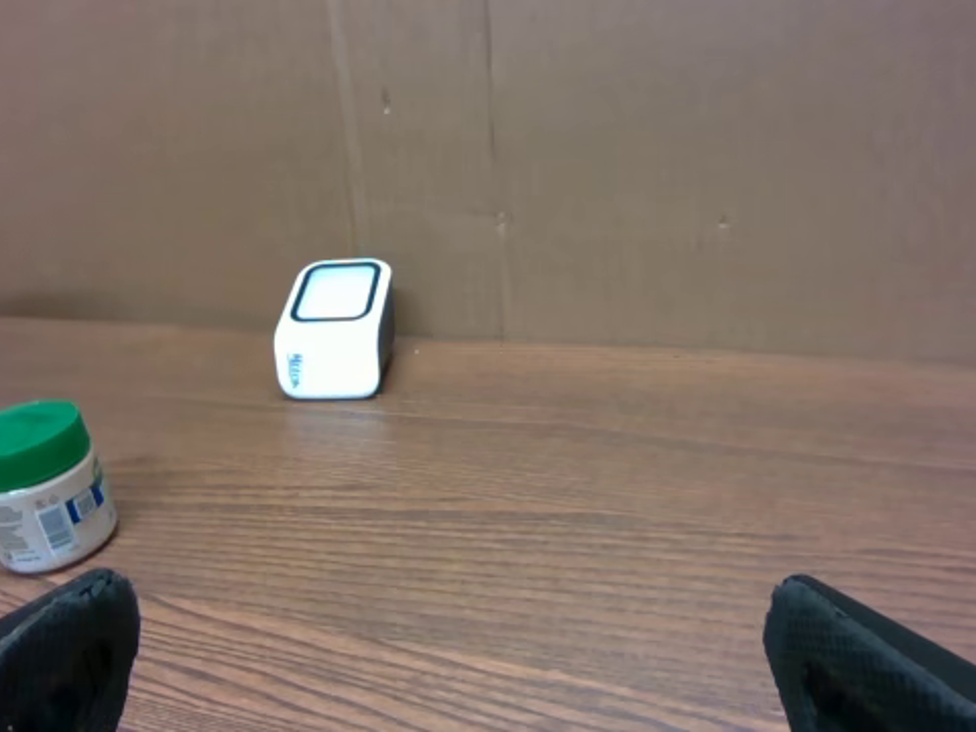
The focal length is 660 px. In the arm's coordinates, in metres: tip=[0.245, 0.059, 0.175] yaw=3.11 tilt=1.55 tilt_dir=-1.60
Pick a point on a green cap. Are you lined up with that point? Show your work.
Green cap: pixel (25, 444)
Going straight down, the gripper lands: below the picture
Error right in the picture: about -0.254 m
Error up in the picture: about 0.239 m
Picture right, in the arm's axes = (cos(yaw), sin(yaw)) = (cos(3.11), sin(3.11)) = (-1.000, 0.032)
Picture up, in the arm's axes = (-sin(yaw), cos(yaw)) = (-0.032, -1.000)
Move = error right * picture right + error up * picture up = -0.254 * (-1.000, 0.032) + 0.239 * (-0.032, -1.000) = (0.246, -0.247) m
New position = tip + move = (0.245, 0.059) + (0.246, -0.247) = (0.491, -0.188) m
Length of the move = sqrt(0.246^2 + (-0.247)^2) = 0.349 m
Lined up (within 0.02 m)? 0.349 >= 0.02, so no
